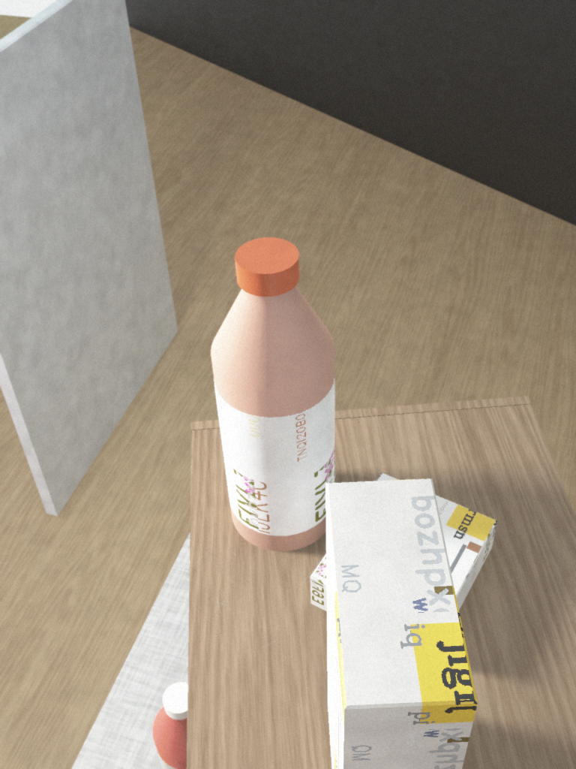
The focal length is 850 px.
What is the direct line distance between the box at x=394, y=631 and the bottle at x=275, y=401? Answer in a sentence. Measured in 3D, the distance from the box at x=394, y=631 to the bottle at x=275, y=401 is 17.2 cm.
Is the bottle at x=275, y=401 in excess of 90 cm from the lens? no
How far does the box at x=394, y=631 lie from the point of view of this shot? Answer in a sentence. The distance from the camera to the box at x=394, y=631 comes out to 26.9 cm.
